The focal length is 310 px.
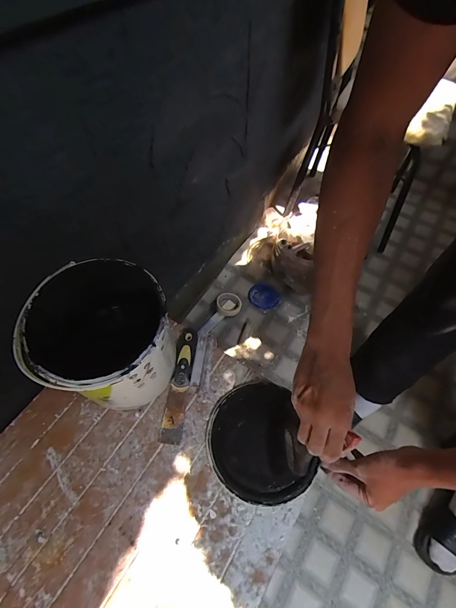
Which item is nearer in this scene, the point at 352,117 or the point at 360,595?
the point at 352,117

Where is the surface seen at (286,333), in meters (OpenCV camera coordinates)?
(0.215, 0.109, 1.134)

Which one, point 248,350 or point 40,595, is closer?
point 40,595

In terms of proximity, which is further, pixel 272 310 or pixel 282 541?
pixel 272 310

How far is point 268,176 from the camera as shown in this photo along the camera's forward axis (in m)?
1.337

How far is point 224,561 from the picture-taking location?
427 millimetres

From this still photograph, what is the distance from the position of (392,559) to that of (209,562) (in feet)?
2.120

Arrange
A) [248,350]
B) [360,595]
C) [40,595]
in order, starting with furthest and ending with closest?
[248,350] > [360,595] > [40,595]

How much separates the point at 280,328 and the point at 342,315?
78.6cm

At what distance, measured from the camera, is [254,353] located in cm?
108.2

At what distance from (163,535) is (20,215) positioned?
0.522m

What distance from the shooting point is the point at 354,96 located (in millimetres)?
312

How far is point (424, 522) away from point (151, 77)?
1197mm

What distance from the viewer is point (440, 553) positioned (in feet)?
2.513

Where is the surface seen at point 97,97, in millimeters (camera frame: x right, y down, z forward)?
(-196, -310, 465)

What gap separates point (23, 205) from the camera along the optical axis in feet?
1.558

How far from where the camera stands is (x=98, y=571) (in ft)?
1.371

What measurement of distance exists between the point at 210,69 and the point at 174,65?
0.538 ft

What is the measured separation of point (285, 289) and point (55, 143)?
91.4 cm

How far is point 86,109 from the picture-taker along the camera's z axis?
0.455m

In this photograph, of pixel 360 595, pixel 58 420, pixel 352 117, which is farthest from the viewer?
pixel 360 595

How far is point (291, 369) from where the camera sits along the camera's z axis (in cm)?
104.5

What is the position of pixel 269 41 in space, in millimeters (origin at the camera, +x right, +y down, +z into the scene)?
(113, -718, 848)
